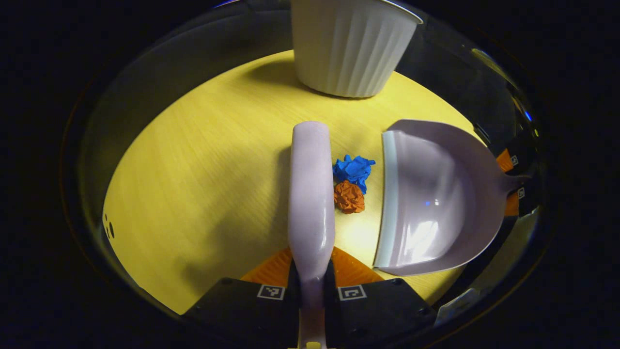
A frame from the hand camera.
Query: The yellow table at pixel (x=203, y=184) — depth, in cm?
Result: 15.3 centimeters
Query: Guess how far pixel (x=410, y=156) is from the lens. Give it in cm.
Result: 18.2 centimeters
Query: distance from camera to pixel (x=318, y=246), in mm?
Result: 95 millimeters
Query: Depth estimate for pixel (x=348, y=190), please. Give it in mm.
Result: 146 millimeters
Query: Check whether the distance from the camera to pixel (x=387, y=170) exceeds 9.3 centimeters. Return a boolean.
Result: true
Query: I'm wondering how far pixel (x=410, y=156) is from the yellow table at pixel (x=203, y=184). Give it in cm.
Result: 27.2 centimeters
